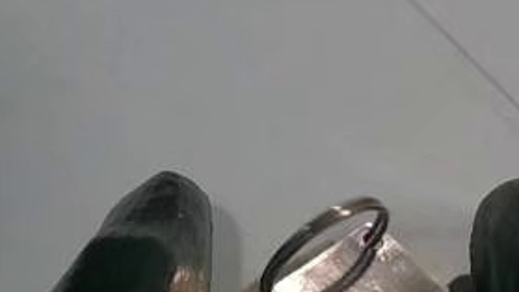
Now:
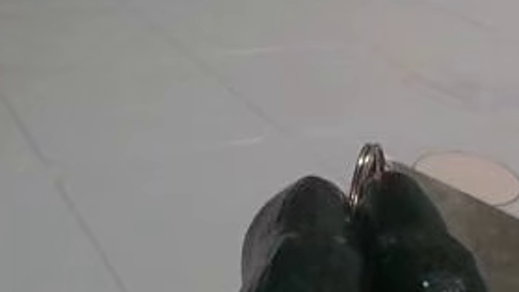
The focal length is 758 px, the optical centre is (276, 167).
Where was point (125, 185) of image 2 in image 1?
out of view
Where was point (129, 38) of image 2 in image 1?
out of view
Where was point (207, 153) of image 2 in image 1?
out of view
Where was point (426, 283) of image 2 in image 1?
on the gripper
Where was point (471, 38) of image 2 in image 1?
out of view
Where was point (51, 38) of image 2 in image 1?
out of view
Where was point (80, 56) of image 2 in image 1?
out of view
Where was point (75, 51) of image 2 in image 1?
out of view
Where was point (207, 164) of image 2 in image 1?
out of view
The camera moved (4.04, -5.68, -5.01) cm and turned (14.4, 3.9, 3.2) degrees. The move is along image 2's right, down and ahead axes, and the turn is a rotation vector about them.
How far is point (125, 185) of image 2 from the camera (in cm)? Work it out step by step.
In image 1: out of view, so can't triangulate
Depth by eye ≈ 31.3 cm
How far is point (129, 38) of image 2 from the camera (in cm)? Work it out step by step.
In image 1: out of view, so can't triangulate
Depth by eye ≈ 46.8 cm
